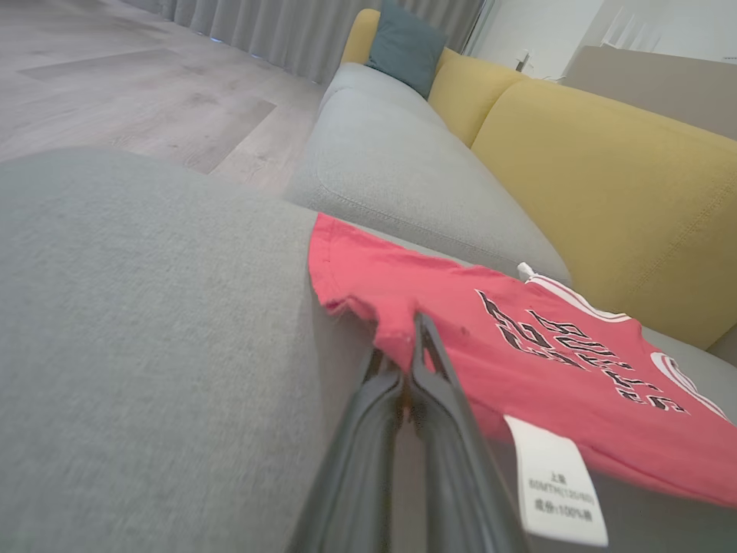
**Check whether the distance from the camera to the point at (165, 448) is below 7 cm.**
no

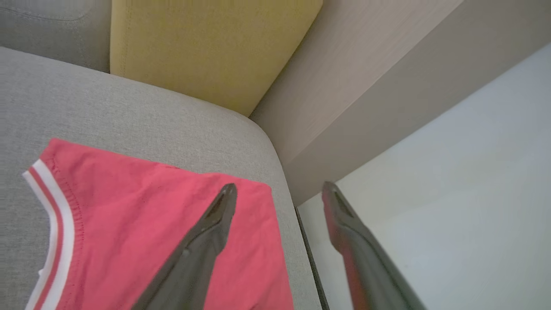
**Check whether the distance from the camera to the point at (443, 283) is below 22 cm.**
no

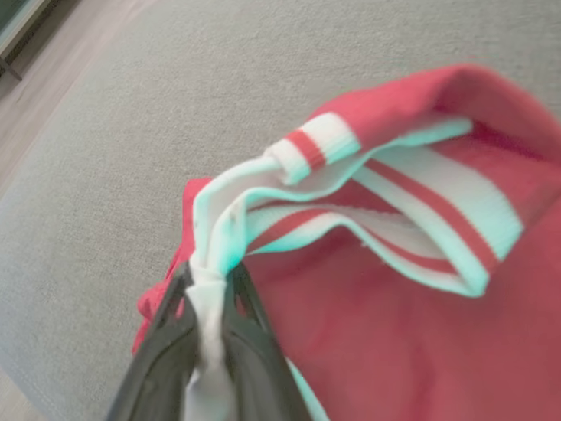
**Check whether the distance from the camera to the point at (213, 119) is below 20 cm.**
no

